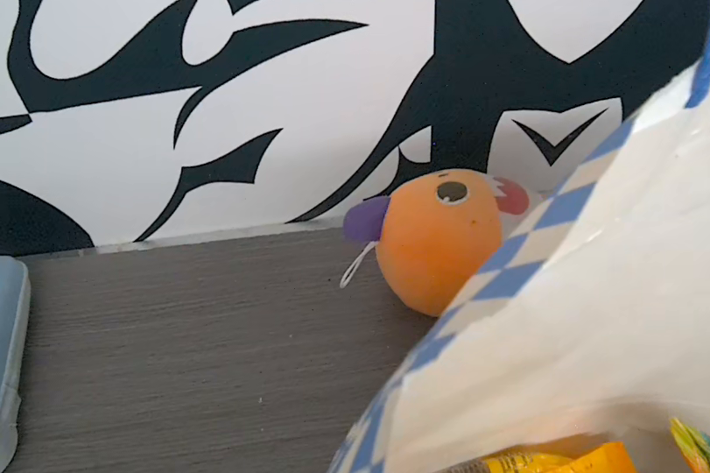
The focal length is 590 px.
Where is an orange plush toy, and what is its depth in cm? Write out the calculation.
Location: (431, 229)
Edges: (383, 275), (474, 171)
Size in the image = sqrt((474 - 383)^2 + (275 - 171)^2) = 138 px
True size ≈ 9.3 cm
Distance from the camera = focal length * true size / size in the image = 590 * 9.3 / 138 = 39.8 cm
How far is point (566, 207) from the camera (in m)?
0.147
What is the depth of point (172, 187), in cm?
53.2
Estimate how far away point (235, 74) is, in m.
0.468
